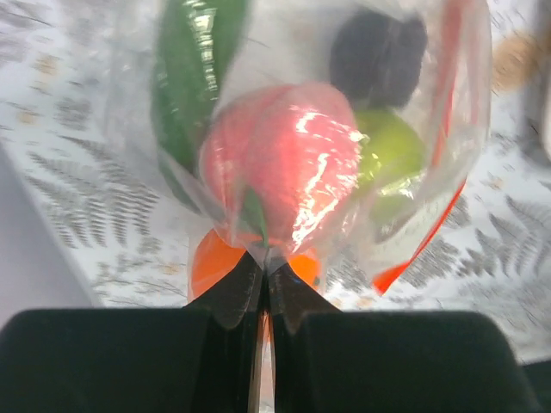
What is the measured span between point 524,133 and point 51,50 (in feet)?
1.175

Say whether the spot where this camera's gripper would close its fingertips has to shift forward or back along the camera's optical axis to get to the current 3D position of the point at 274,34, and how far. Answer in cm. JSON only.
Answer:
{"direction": "forward", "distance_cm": 7.8}

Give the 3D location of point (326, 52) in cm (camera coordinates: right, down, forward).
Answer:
(4.0, -10.9, 23.3)

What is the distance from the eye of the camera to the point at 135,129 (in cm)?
25.1

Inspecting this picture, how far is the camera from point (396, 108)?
9.88 inches

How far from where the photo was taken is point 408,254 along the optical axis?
31.1cm

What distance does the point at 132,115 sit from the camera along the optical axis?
9.70 inches

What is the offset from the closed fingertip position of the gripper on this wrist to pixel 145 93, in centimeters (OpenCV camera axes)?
(-8.6, -10.1, 8.9)

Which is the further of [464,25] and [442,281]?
[442,281]

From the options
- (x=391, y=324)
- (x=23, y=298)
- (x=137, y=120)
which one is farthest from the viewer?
(x=23, y=298)

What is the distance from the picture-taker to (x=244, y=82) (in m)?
0.233

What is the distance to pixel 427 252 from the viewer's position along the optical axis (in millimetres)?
312

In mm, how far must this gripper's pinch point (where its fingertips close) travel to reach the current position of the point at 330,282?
189

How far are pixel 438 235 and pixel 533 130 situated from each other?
111 mm

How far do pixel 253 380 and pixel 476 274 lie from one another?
1.091ft

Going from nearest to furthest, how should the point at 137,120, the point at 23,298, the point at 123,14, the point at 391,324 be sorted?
the point at 391,324 < the point at 123,14 < the point at 137,120 < the point at 23,298

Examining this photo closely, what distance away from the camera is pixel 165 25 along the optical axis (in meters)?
0.220

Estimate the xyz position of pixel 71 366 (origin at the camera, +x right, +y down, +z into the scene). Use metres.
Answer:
(-0.018, 0.014, 0.030)

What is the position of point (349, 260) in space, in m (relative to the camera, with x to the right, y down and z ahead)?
(0.074, 0.047, 0.311)

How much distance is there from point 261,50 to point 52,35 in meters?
0.140

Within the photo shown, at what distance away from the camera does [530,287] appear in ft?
1.104

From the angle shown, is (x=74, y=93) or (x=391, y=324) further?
(x=74, y=93)

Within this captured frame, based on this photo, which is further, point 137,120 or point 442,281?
point 442,281

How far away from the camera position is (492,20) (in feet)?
0.759

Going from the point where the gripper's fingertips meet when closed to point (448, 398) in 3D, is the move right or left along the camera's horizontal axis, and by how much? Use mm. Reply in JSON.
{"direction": "right", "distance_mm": 17}

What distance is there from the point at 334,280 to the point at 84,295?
0.236 m

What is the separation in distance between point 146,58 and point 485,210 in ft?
0.991
